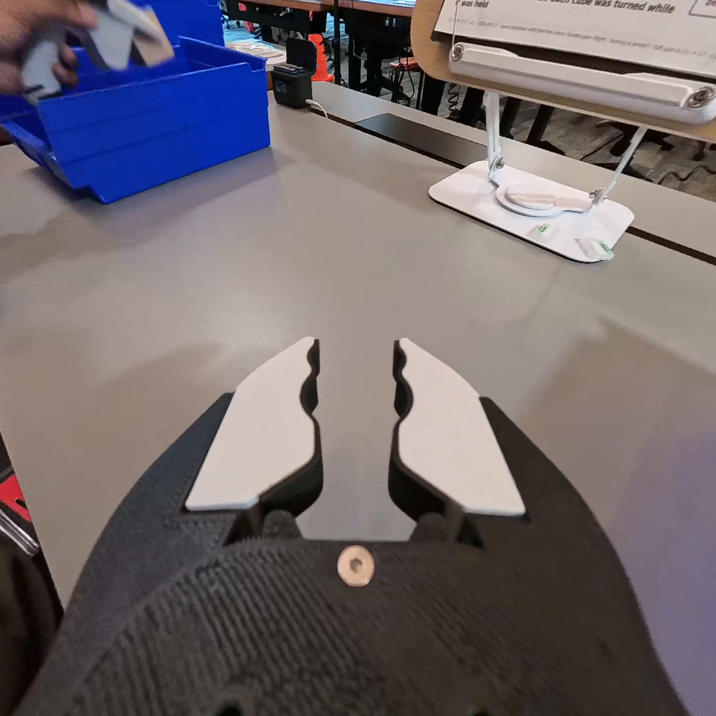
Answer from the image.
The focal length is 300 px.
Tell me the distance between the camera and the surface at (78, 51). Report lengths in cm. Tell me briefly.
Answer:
Close to 41.1 cm.
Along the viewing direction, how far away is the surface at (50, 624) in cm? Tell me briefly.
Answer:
Depth: 20.3 cm.
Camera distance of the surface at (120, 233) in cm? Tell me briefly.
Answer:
33.3 cm.
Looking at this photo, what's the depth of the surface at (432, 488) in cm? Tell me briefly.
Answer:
Depth: 6.8 cm.
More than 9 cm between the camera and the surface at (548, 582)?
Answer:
No
